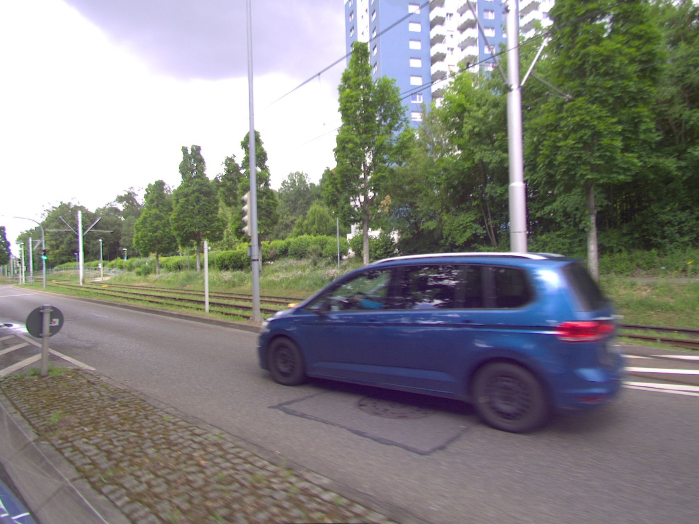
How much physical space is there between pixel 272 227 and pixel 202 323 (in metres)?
17.7

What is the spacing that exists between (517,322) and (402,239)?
22567mm

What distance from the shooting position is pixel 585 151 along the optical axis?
12344 millimetres

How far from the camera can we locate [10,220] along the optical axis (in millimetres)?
33605

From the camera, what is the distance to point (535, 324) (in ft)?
12.6

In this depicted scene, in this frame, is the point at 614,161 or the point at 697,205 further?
the point at 697,205

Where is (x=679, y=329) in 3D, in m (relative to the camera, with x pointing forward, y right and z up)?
(3.30, 2.41, -0.48)

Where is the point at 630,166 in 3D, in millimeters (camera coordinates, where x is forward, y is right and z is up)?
(12154, 7589, 2529)

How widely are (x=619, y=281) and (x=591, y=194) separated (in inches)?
594

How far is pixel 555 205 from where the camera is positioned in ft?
63.8

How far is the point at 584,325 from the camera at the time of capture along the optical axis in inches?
143

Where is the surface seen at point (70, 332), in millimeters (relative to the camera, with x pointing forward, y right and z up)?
(11292, -7422, -1817)

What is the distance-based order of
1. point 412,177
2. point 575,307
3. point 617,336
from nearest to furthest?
point 617,336 < point 575,307 < point 412,177

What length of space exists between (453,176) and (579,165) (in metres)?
9.02

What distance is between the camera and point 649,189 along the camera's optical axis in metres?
18.1

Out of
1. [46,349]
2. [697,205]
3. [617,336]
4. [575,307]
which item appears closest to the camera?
[617,336]

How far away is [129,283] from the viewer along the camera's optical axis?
47.1 meters

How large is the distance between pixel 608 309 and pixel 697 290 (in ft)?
1.91

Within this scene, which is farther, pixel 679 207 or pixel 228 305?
pixel 228 305

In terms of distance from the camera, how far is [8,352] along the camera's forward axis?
8.37 metres

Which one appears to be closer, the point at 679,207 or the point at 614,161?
the point at 614,161

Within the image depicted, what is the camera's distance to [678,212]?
16.0m

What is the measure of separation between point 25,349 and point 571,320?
10.0 metres
